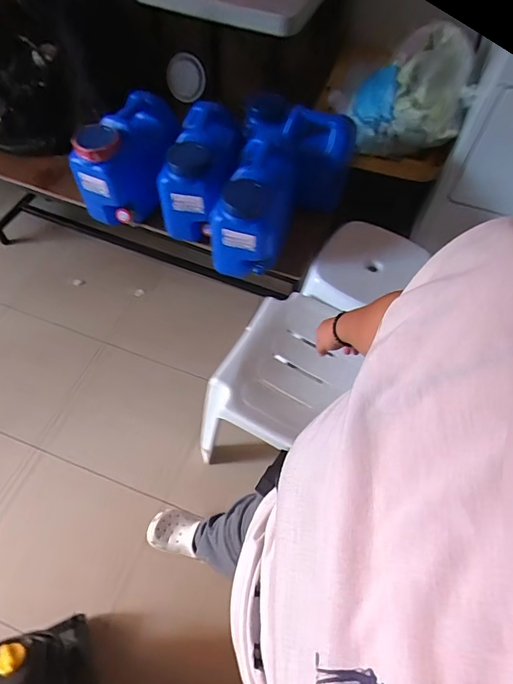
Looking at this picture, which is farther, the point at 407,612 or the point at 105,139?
the point at 105,139

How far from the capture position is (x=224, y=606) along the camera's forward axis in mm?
1168

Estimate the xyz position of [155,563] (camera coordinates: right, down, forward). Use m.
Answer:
(-0.283, 0.620, 1.187)

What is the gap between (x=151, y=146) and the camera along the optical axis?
1.092 m

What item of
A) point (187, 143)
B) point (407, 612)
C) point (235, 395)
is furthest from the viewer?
point (187, 143)

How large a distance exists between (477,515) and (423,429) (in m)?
0.051

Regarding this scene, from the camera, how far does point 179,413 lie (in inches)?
52.55

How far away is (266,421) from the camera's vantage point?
908 millimetres

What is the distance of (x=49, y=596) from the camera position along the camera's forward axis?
1.104 metres

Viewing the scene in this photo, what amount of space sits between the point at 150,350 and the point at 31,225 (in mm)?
749

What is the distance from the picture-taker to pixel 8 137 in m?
1.312

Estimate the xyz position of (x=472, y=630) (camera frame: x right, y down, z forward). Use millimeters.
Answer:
(91, 121, 178)

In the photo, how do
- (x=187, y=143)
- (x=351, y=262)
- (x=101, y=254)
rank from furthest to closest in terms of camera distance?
(x=101, y=254), (x=351, y=262), (x=187, y=143)

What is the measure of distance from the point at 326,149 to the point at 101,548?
1.297m

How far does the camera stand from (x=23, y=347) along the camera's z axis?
146.0 cm

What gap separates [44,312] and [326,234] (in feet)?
3.368

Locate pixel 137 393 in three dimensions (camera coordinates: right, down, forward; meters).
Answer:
(-0.377, 0.162, 1.348)

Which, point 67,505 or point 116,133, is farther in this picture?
point 67,505

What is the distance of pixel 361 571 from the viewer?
230 mm

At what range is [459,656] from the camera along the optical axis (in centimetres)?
17.8

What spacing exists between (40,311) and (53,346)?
149mm

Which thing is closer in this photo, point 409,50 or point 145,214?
point 145,214

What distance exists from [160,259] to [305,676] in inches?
58.15
